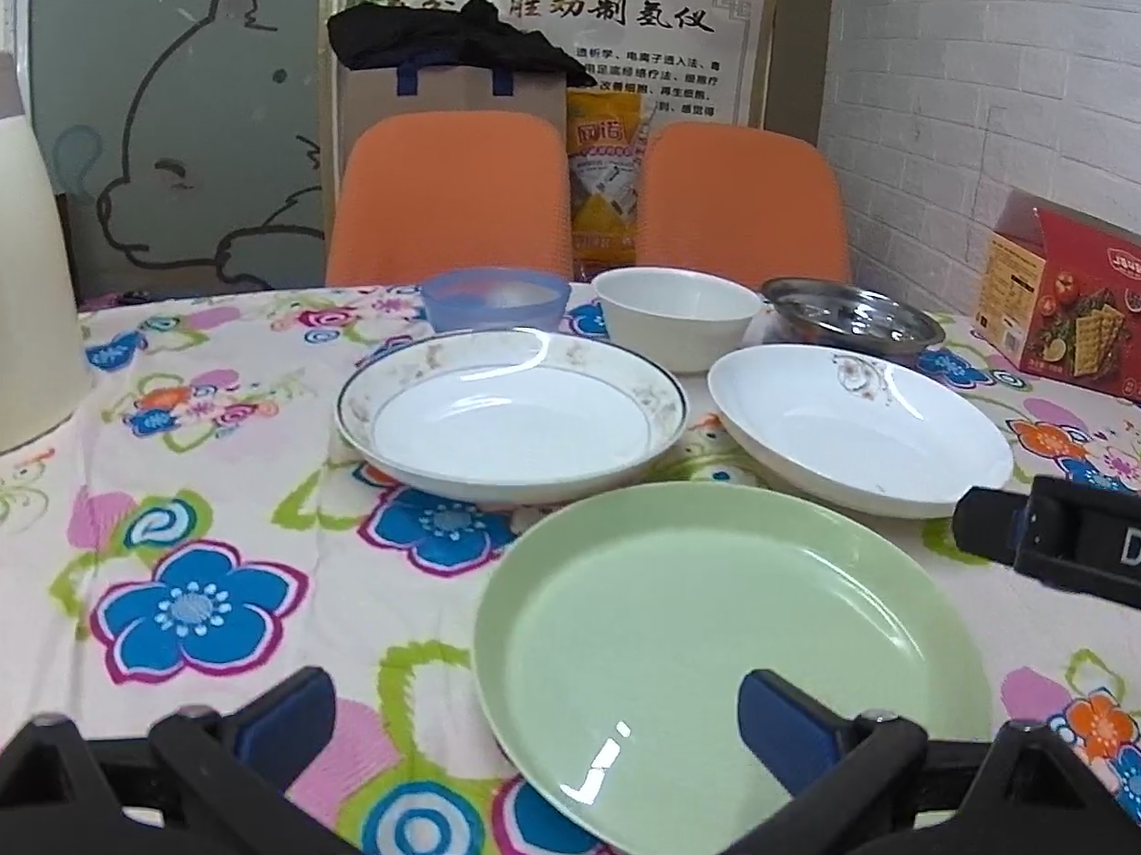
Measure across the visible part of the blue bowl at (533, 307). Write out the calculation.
Physical span ≈ 9.3 cm
Opposite edges: (423, 301), (568, 298)
Span in the image = √((568 − 423)² + (301 − 298)²) = 145 px
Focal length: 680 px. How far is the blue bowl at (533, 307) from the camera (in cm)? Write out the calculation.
Distance from the camera = focal length × physical span ÷ span in the image = 680 × 9.3 ÷ 145 = 43.6 cm
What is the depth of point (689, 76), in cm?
122.5
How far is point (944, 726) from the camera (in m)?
0.198
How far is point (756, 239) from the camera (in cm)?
97.9
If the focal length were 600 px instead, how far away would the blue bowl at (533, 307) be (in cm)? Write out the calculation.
Distance from the camera = focal length × physical span ÷ span in the image = 600 × 9.3 ÷ 145 = 38.5 cm
